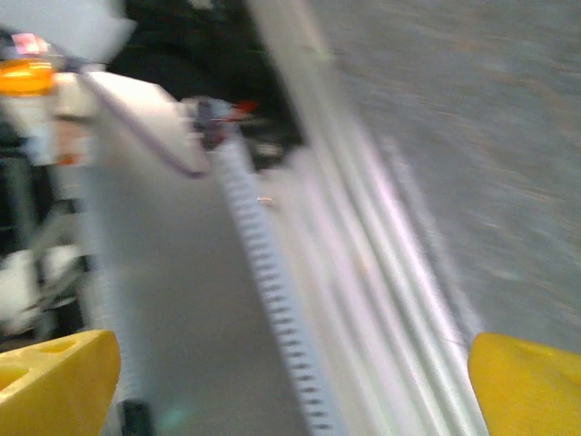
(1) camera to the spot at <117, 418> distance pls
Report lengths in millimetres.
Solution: roughly 564 mm
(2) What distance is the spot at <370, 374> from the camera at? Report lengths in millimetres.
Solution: roughly 284 mm
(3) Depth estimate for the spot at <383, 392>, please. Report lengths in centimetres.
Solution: roughly 27.8 cm
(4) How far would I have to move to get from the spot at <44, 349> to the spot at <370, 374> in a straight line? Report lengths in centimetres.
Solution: roughly 25.6 cm
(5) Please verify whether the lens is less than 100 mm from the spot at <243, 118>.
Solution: no
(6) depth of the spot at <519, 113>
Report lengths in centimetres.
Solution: roughly 21.3 cm
